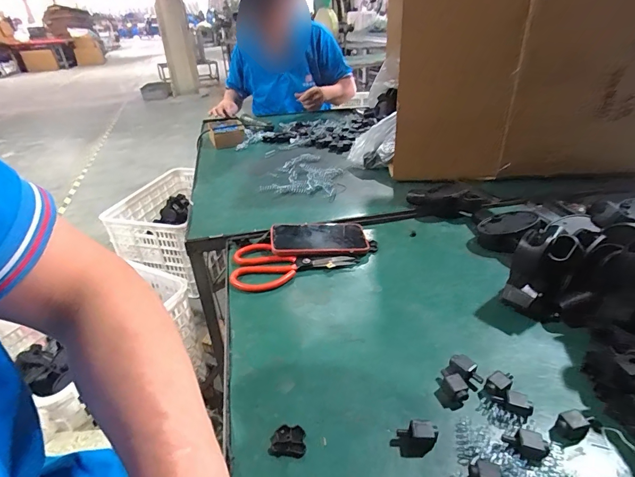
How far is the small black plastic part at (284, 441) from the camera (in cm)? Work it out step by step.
Endpoints: (268, 448), (306, 448)
Physical span: about 3.6 cm
Apparent span = 306 - 268 = 38 px
Focal length: about 360 px
Distance = focal length * physical span / apparent span = 360 * 3.6 / 38 = 34.1 cm
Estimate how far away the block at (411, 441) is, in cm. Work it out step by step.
Endpoints: (390, 440), (437, 440)
Physical span: about 4.3 cm
Apparent span = 437 - 390 = 47 px
Distance = focal length * physical span / apparent span = 360 * 4.3 / 47 = 32.9 cm
